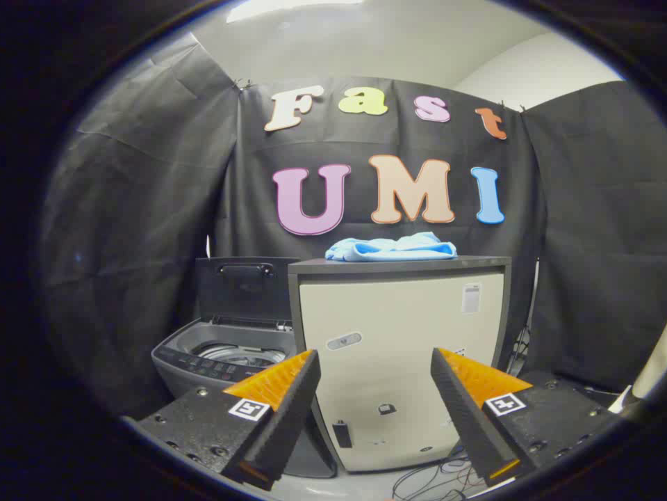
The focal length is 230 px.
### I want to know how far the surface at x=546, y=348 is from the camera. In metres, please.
Approximately 0.782 m

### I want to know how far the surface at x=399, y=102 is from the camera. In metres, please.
Approximately 0.877 m

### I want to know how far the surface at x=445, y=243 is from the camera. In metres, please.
Approximately 0.351 m

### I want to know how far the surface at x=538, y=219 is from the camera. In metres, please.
Approximately 0.875 m

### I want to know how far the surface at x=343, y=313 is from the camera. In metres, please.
Approximately 0.336 m

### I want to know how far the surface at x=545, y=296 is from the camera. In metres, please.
Approximately 0.845 m

